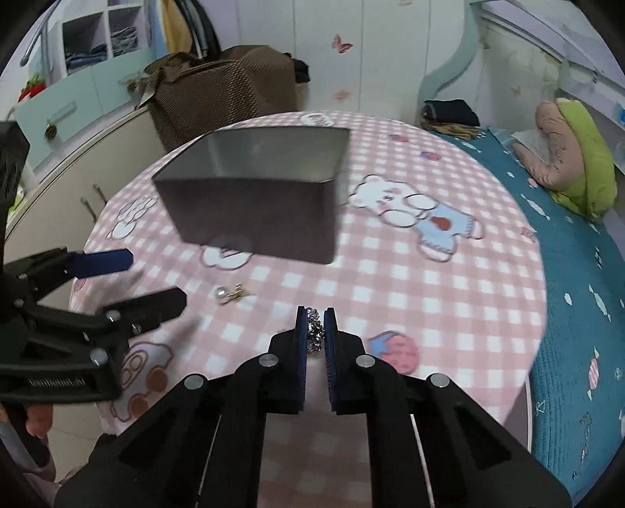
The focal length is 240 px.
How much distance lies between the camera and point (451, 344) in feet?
0.405

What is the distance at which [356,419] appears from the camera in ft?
0.335

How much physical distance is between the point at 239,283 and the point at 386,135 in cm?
31.8

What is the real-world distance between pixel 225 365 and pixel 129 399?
79mm

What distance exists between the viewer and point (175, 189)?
0.490 ft

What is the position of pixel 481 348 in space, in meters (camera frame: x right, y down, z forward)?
(0.108, 0.060, 0.117)

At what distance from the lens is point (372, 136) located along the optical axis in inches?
13.08

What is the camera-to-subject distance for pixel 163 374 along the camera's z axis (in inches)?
4.63

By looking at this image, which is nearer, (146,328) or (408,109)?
(146,328)

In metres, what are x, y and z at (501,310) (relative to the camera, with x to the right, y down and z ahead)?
(0.138, 0.041, 0.132)

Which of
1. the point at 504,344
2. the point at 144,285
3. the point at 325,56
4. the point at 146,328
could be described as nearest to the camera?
the point at 146,328

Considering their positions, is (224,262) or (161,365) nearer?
(161,365)

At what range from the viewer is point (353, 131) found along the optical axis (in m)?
0.346

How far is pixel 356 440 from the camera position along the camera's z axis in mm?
94

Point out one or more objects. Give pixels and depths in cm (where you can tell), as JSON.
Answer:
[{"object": "teal bedspread", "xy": [566, 274]}, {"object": "pink checked tablecloth", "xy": [391, 281], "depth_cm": 15.9}, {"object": "sparkling silver chain", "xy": [315, 335]}]

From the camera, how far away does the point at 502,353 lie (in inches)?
4.39

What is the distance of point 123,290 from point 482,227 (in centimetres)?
33.6

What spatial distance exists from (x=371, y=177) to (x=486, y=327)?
0.620 ft
